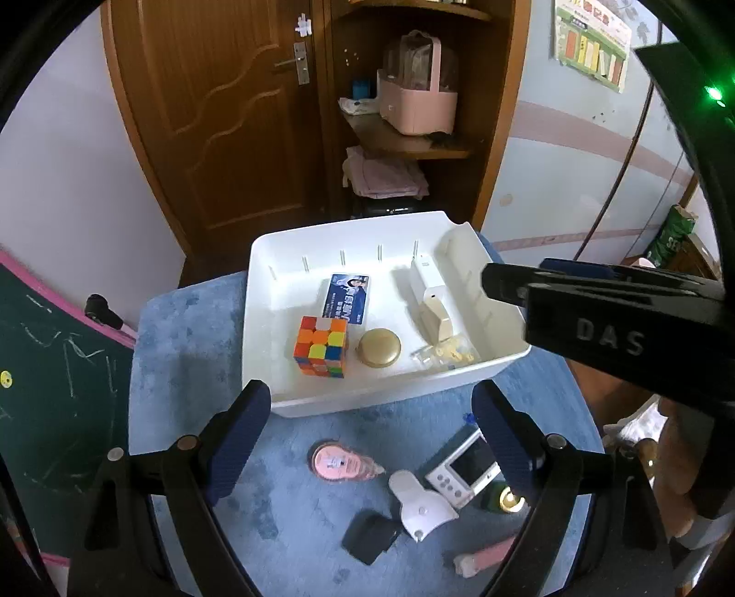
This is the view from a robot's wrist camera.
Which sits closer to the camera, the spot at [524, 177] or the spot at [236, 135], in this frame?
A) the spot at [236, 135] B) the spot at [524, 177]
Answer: B
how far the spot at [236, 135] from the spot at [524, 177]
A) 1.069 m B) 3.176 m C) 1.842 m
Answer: A
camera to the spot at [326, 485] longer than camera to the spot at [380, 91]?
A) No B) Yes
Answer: A
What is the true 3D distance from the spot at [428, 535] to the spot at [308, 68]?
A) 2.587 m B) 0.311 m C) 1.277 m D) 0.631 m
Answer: C
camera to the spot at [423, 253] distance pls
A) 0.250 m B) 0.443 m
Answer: B
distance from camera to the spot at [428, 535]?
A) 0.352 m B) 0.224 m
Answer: B
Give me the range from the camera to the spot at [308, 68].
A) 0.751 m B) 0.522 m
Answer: A
